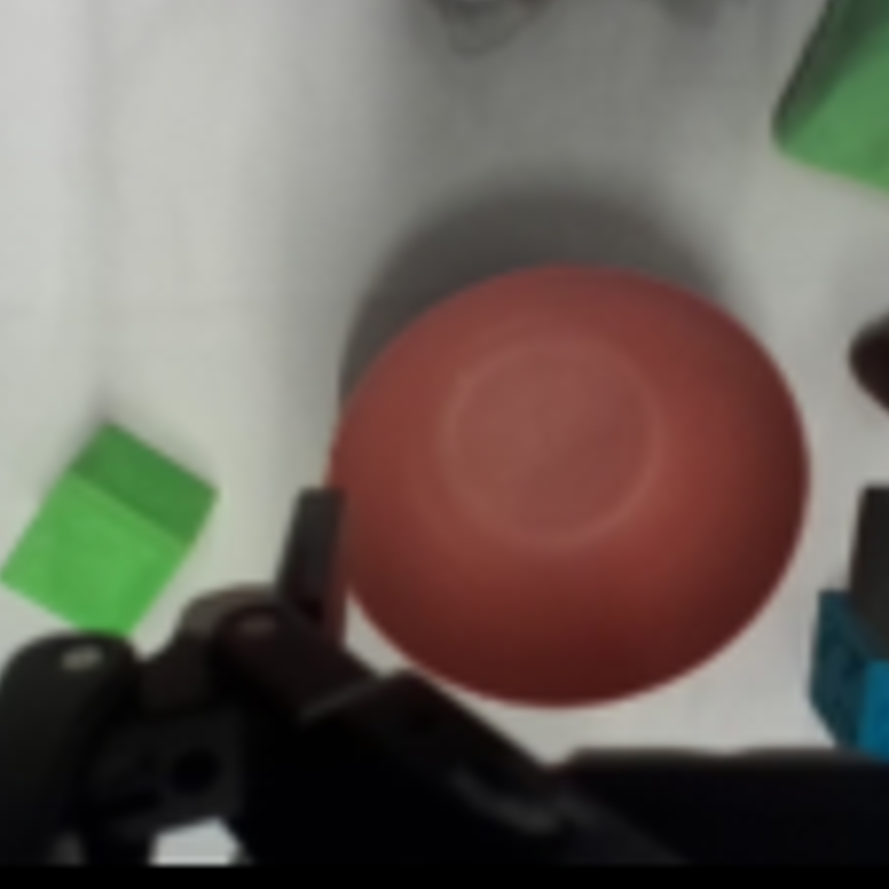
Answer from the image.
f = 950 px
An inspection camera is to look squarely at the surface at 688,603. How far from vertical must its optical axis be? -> Roughly 54 deg.
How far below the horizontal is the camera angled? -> Roughly 69 deg.
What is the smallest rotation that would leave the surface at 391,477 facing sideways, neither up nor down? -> Roughly 42 deg.
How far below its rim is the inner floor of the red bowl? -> Roughly 4.9 centimetres.
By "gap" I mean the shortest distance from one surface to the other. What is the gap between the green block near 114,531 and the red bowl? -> Roughly 5.9 centimetres.
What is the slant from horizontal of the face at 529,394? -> Roughly 4 deg.
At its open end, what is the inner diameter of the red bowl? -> Roughly 16.6 centimetres.
